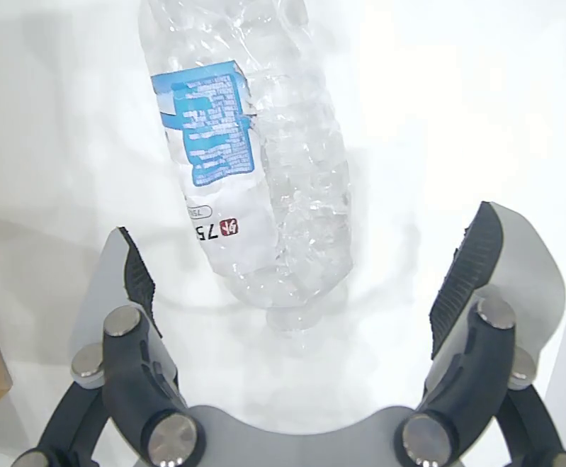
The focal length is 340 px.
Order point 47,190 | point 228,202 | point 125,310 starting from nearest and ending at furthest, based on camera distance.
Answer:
point 125,310, point 228,202, point 47,190

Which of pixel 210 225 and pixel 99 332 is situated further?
pixel 210 225

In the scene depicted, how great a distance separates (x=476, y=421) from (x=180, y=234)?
0.612ft

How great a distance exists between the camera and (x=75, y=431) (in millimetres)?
81

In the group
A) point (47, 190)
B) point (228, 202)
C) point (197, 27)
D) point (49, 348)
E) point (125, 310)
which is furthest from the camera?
point (49, 348)

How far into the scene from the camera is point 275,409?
0.27m

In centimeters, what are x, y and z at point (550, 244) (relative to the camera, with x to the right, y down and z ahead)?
(15.7, 0.9, 18.9)

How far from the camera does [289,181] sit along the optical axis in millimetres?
156

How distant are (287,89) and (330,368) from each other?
0.619 ft

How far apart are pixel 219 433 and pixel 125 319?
3.7cm

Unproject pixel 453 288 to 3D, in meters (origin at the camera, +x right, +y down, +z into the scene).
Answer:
(0.046, 0.016, 0.092)

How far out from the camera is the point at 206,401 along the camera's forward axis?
0.901 feet

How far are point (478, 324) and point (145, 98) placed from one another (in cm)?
18.8

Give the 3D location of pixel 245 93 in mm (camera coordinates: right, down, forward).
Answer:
(-15, -53, 131)

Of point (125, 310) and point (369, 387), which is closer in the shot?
point (125, 310)

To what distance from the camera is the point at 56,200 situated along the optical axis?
8.81 inches

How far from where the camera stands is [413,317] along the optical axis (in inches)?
8.65

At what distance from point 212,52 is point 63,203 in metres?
0.15

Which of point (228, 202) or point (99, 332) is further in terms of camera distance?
point (228, 202)

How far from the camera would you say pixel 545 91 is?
0.15 metres

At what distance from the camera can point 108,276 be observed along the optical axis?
10.0 centimetres

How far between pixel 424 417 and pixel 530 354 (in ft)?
0.12

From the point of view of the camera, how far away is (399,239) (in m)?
0.20
